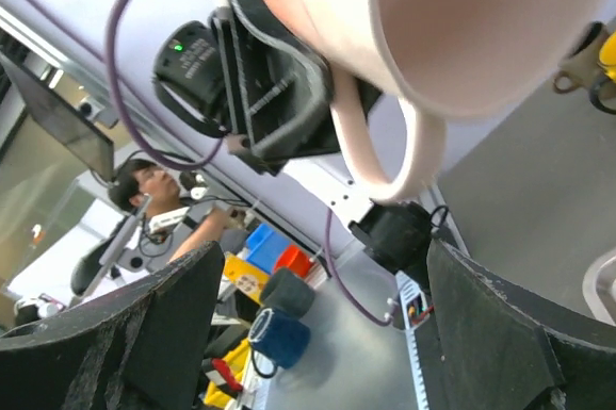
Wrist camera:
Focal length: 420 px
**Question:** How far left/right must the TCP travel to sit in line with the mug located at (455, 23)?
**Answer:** 4.6 cm right

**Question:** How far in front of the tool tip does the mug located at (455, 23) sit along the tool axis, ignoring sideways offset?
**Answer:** 5.8 cm

